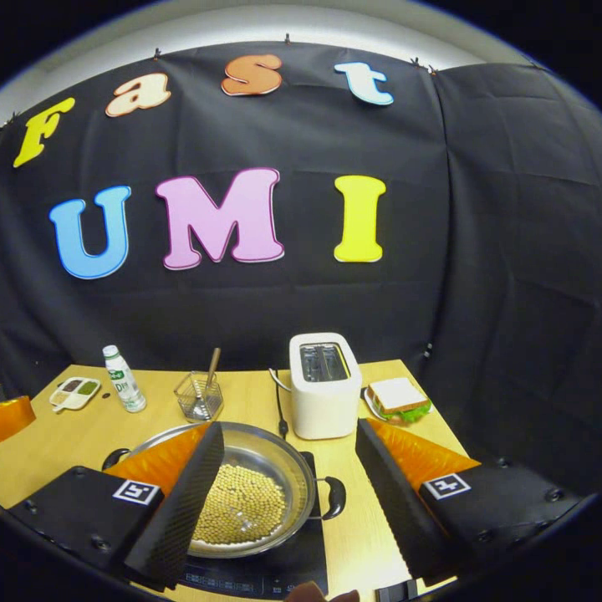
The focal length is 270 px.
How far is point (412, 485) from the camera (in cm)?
6.9
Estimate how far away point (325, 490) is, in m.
0.35
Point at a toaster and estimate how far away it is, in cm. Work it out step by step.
Pixel: (323, 385)
Edges: (289, 387), (361, 385)
Apparent span = √((361 − 289)² + (387 − 385)²) = 72 px
Actual span ≈ 12.4 cm
Distance from the camera = focal length × actual span / apparent span = 270 × 12.4 / 72 = 46.5 cm
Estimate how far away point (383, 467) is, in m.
0.09
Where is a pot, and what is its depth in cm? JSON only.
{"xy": [285, 468], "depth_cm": 32.2}
